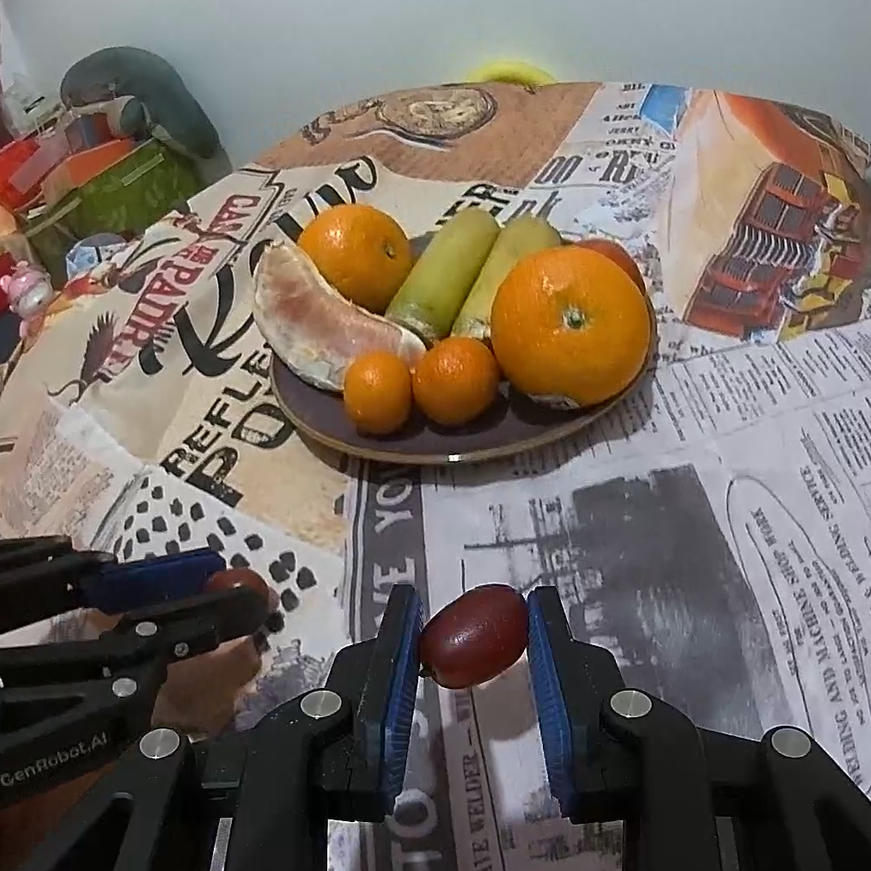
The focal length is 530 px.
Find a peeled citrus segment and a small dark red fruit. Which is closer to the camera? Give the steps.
Peeled citrus segment: pixel (313, 331), depth: about 24.0 cm
Small dark red fruit: pixel (476, 636), depth: about 10.9 cm
Depths: 10.9 < 24.0
Answer: small dark red fruit
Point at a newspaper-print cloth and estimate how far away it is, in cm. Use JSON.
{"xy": [791, 532], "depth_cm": 17.5}
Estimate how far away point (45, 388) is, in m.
0.317
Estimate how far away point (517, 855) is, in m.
0.126
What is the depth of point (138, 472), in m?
0.253
